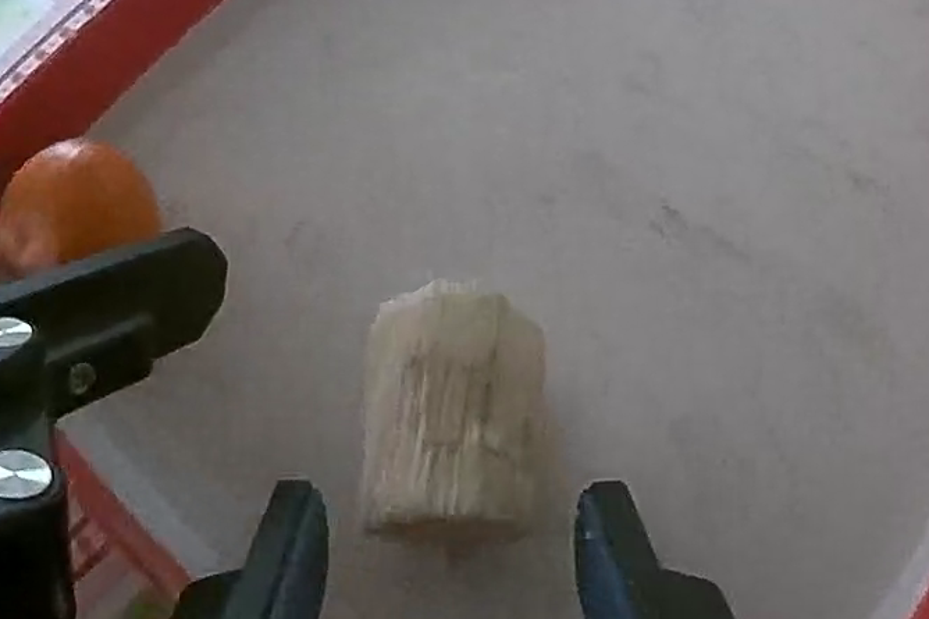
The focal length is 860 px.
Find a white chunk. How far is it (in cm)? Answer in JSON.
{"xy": [458, 365], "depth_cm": 12.5}
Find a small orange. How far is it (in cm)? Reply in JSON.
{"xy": [79, 195], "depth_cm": 15.3}
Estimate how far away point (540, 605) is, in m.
0.135
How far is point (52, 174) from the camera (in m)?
0.154
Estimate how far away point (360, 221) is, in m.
0.174
